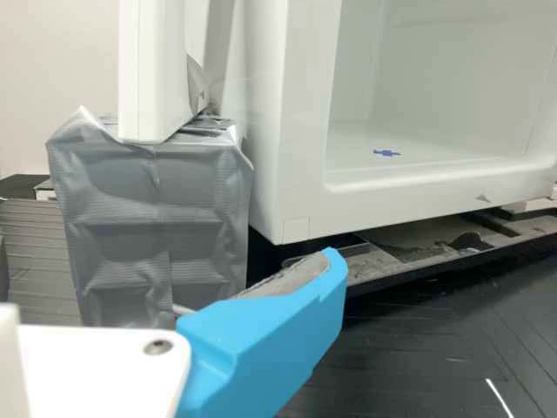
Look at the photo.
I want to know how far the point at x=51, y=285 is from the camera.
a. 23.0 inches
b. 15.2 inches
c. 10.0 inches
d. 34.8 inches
c
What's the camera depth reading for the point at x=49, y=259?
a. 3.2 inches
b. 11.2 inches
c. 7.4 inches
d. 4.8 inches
b
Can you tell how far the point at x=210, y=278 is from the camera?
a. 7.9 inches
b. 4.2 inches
a
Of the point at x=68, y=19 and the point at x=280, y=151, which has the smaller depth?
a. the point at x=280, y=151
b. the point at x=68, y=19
a
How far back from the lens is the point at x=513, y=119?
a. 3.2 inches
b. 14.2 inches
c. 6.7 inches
b
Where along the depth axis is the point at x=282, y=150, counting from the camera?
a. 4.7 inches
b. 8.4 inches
b
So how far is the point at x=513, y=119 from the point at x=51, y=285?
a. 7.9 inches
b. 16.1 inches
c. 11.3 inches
b
